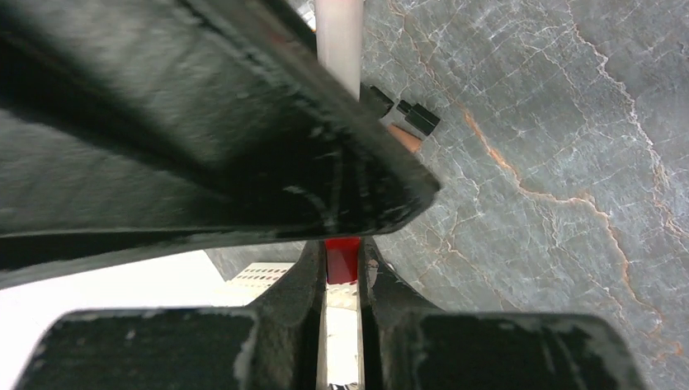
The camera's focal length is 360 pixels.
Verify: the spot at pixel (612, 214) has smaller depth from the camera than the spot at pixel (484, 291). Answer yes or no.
yes
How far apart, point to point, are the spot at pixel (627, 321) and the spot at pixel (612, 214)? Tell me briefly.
Roughly 10 centimeters in a straight line.
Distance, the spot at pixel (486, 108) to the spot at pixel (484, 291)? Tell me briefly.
About 18 centimeters, straight-line.
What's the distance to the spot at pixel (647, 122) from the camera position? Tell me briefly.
Roughly 20 centimeters from the viewpoint.
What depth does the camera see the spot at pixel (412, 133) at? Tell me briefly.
The depth is 29 centimeters.
